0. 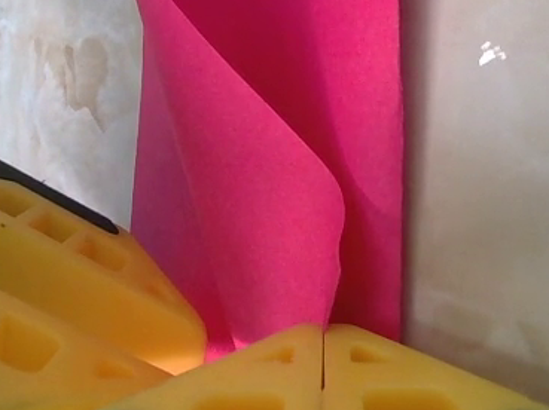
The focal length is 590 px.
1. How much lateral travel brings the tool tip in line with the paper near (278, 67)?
left 0.9 centimetres
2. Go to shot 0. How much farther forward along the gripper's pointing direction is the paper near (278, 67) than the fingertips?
approximately 3.3 centimetres
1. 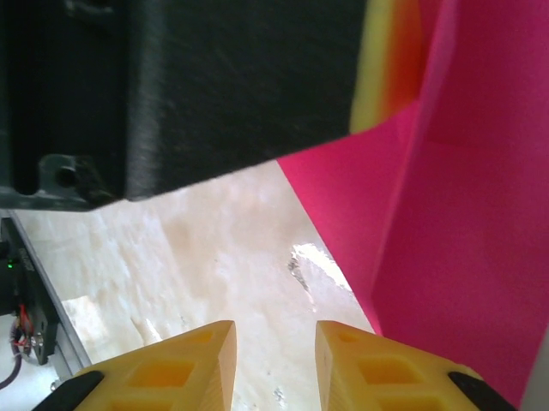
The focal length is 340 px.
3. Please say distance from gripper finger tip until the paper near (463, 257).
approximately 5.5 centimetres
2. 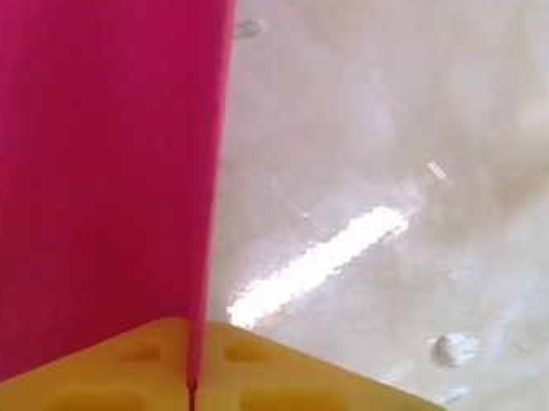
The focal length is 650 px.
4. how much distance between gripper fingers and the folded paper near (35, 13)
approximately 5.4 centimetres
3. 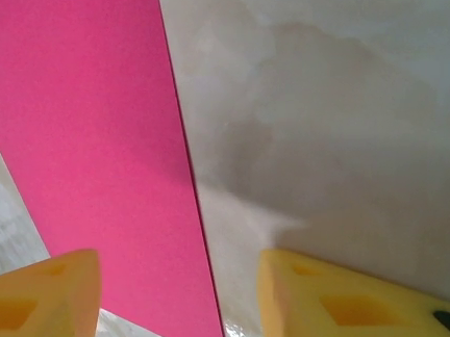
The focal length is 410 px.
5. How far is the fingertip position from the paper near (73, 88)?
approximately 6.4 centimetres
